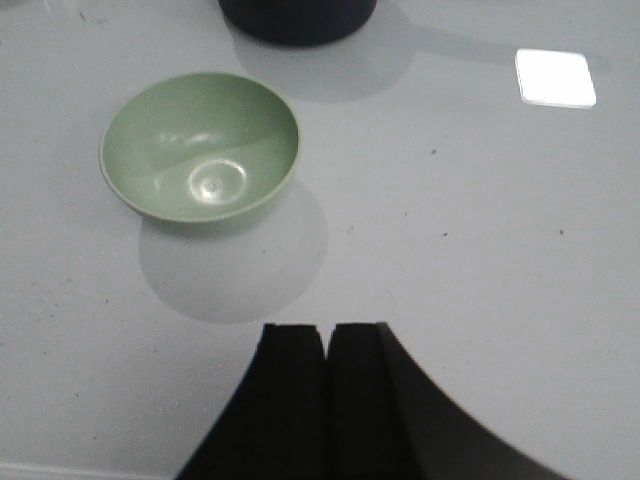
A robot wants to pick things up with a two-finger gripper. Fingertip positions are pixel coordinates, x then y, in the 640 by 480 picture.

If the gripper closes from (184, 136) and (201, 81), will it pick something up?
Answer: Yes

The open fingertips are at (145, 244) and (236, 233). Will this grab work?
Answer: No

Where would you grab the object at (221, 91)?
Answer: [[85, 159], [159, 157]]

